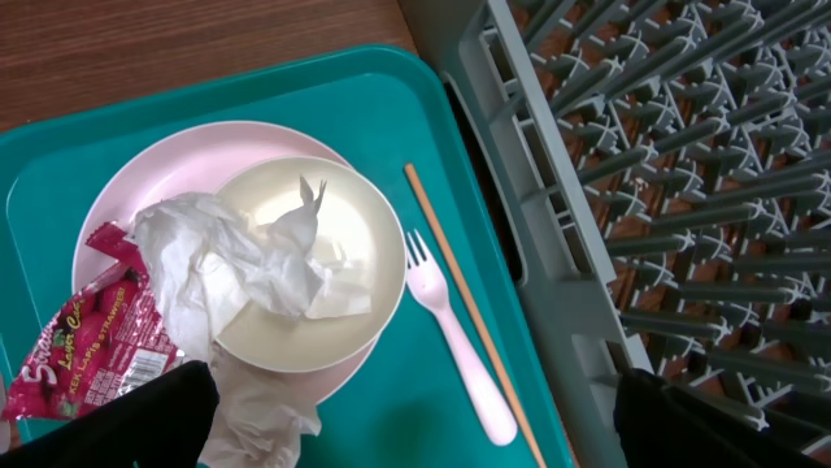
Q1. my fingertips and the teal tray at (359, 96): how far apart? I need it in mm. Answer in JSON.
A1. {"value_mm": 245}

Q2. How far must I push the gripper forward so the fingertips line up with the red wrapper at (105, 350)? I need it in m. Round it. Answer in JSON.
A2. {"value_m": 0.11}

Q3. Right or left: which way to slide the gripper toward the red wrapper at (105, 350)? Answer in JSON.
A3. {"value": "left"}

